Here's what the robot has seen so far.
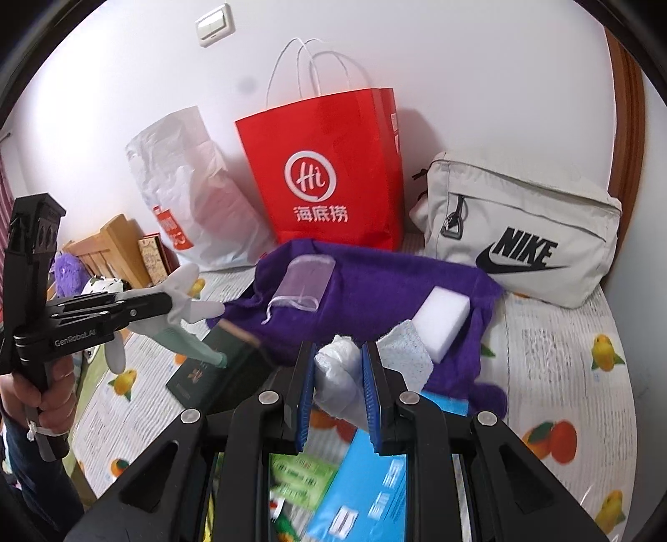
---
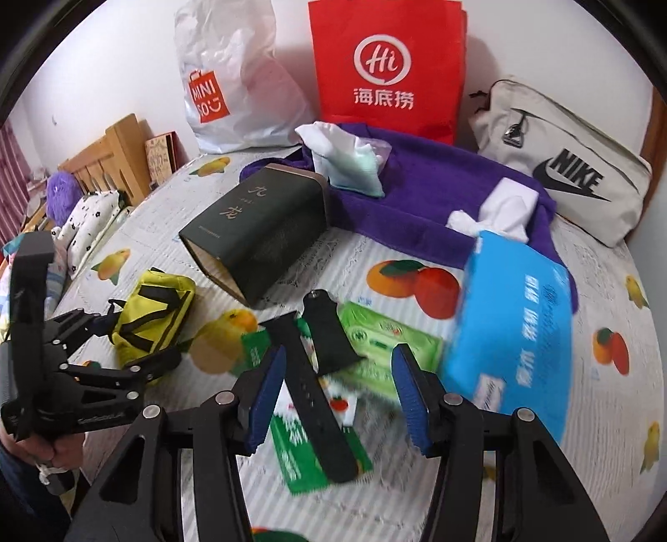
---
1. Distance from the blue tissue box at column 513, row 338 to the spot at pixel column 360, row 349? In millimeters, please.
Straight line: 92 mm.
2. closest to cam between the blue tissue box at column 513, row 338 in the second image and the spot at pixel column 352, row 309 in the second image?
Going with the blue tissue box at column 513, row 338 in the second image.
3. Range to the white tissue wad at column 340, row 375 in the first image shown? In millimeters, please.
Its depth is about 102 mm.
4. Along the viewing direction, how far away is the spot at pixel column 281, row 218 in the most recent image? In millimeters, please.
Its depth is about 192 mm.
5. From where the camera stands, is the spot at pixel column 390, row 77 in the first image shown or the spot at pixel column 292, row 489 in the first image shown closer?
the spot at pixel column 292, row 489 in the first image shown
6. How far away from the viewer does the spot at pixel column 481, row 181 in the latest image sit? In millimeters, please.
I'd say 309 mm.
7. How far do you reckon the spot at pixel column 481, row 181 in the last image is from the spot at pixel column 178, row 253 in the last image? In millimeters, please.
Approximately 413 mm.
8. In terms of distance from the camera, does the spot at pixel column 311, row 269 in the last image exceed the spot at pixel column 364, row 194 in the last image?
no
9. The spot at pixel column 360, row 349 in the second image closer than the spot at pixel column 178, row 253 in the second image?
yes
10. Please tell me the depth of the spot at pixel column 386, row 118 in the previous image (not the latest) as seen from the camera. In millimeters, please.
302 mm, roughly.
